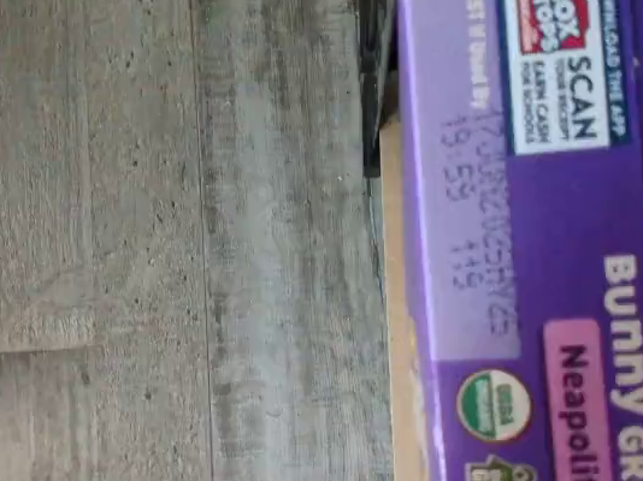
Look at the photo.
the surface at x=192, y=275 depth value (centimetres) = 37
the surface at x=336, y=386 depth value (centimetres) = 37
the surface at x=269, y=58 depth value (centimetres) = 39
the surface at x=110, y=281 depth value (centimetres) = 38
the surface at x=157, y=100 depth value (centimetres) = 38
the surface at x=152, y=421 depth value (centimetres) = 37
